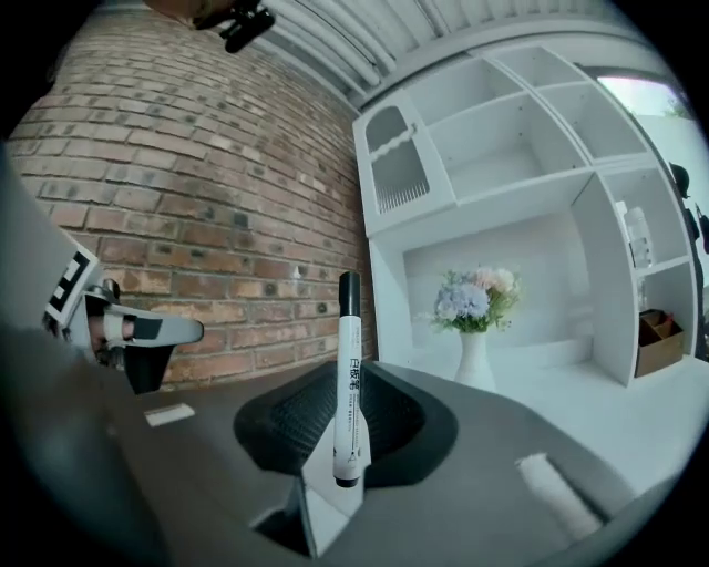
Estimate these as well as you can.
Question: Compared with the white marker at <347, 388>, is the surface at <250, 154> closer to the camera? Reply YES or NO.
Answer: NO

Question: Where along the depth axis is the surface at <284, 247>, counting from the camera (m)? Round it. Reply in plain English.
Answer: Looking through the camera, the surface at <284, 247> is about 0.46 m away.

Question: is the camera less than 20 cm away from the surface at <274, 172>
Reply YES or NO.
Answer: NO

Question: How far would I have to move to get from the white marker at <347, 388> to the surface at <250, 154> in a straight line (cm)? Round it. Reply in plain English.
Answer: From the white marker at <347, 388> to the surface at <250, 154> it is 63 cm.

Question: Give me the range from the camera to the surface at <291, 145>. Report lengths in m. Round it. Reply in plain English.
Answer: Relative to the camera, the surface at <291, 145> sits at a depth of 0.52 m.

